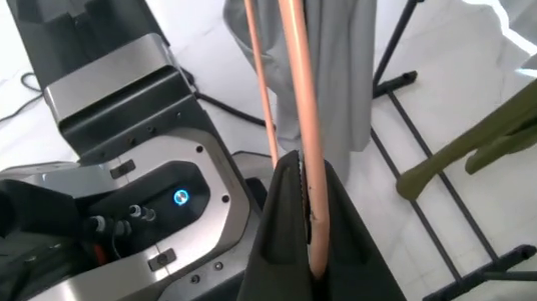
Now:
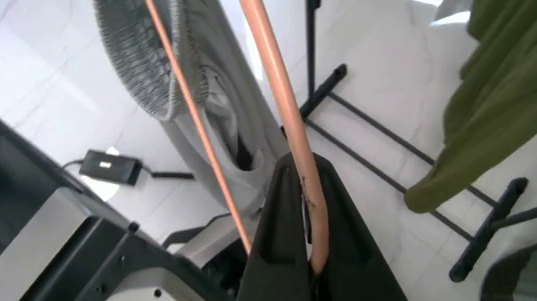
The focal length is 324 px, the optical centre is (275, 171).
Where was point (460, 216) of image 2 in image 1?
[457, 254]
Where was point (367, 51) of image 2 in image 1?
[442, 69]
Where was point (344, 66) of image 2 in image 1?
[414, 73]
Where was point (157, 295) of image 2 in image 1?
[198, 150]
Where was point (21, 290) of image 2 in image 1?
[91, 99]
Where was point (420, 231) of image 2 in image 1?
[414, 250]
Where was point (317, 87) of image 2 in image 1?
[381, 82]
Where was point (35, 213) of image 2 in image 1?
[124, 46]
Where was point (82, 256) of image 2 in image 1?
[148, 96]
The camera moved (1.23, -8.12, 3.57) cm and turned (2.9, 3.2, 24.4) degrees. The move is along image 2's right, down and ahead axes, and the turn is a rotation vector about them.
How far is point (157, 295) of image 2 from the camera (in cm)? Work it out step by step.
In image 1: (198, 150)
Lens distortion: small
Without the rotation = (198, 150) rotated by (-2.9, -3.2, -24.4) degrees = (181, 204)
Parallax in y = 204 - 295 = -91 px
Pixels from centre = 204 - 171 = 33 px
Depth = (focal length * move down - pixels from centre * move ahead) / parallax = (324 * (-8.12) - 33 * 3.57) / (-91) = (-2630.88 - 117.81) / (-91) = -2748.69 / (-91) = 30.2 cm
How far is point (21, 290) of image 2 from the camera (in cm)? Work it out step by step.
In image 1: (91, 99)
Lens distortion: too large to triangulate
Depth: about 30.3 cm
